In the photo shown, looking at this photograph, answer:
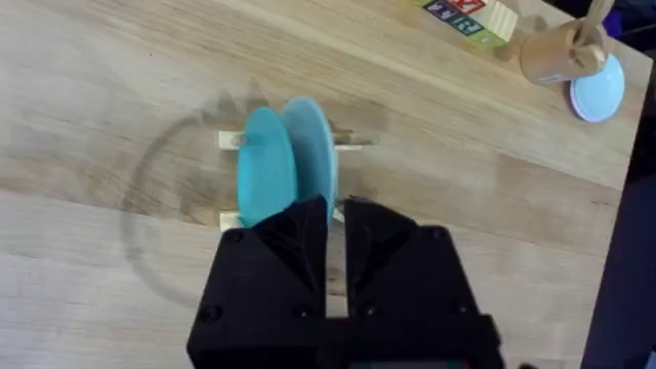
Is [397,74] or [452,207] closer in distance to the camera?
[397,74]

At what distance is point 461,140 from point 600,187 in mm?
221

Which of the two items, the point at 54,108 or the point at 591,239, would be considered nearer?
the point at 54,108

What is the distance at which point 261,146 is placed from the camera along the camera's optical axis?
0.262 meters

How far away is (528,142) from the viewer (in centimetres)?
42.9

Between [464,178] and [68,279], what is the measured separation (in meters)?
0.372

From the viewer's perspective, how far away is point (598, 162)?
46.8cm

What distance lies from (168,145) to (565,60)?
1.243ft

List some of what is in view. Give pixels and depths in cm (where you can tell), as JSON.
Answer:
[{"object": "teal plate", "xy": [264, 165], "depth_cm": 25.9}, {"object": "light blue plate", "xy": [313, 154]}, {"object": "dish rack", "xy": [231, 141], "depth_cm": 30.3}]

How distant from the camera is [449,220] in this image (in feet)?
1.315

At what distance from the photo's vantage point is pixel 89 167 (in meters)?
0.287

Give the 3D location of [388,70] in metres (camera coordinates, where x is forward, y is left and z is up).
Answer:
(0.364, -0.055, 0.106)

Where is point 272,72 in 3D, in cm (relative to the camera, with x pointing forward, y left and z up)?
(32.7, 5.3, 9.3)

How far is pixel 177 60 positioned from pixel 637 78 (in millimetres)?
547

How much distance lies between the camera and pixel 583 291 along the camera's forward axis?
477 millimetres

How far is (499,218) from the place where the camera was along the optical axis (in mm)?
423

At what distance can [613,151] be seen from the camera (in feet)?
1.563

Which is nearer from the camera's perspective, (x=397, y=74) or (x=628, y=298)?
(x=397, y=74)
